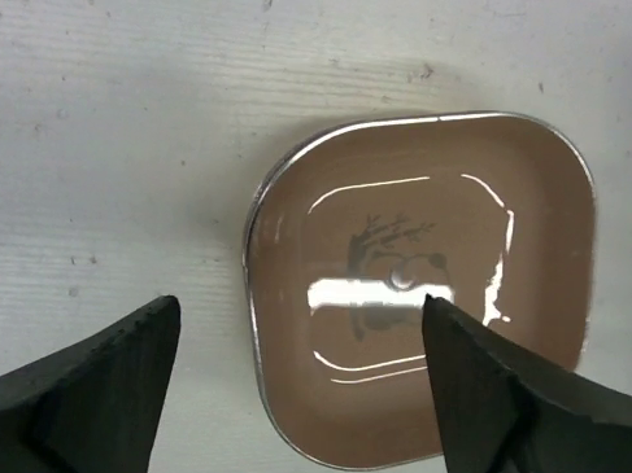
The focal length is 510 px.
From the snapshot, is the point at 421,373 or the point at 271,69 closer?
the point at 271,69

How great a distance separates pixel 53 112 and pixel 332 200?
113 mm

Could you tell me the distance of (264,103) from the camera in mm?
209

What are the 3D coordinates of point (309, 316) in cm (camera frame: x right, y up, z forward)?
(-0.3, -3.6, 22.8)

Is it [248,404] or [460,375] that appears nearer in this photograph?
[460,375]

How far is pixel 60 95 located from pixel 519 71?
0.645ft

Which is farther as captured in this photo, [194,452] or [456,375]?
[194,452]

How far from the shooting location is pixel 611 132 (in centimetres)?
25.2

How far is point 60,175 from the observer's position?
0.650 feet

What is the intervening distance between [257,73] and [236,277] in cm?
8.7

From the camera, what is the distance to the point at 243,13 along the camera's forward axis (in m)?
0.200

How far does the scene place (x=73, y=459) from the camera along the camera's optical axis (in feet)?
0.289

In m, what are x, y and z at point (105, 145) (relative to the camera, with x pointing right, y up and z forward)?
(-0.082, 0.036, 0.199)

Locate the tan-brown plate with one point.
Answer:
(419,289)

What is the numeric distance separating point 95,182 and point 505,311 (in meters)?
0.193

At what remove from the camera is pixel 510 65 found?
9.11 inches

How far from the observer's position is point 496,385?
0.089 m

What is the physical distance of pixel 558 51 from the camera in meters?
0.235
